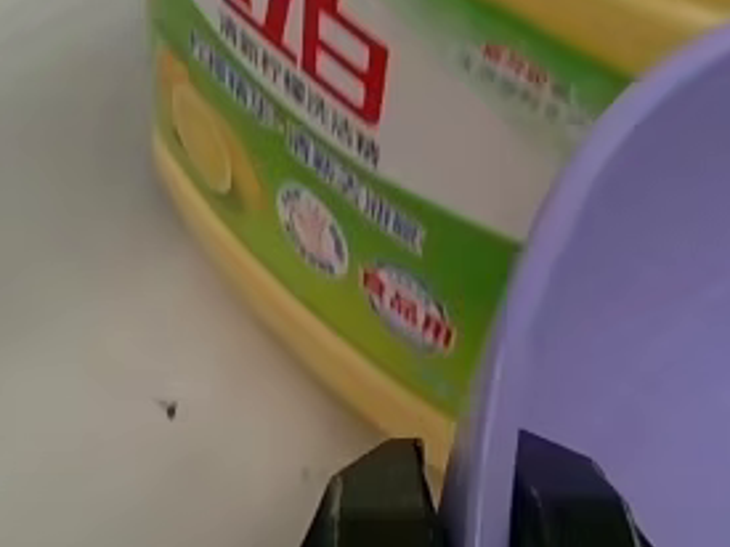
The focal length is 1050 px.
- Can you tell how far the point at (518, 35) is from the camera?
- 0.129 m
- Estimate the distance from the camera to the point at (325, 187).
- 0.179 m
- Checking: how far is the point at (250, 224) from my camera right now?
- 0.206 m
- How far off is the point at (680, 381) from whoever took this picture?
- 0.126 m
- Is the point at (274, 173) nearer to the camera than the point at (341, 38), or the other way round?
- the point at (341, 38)
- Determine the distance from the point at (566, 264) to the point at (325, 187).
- 0.094 m
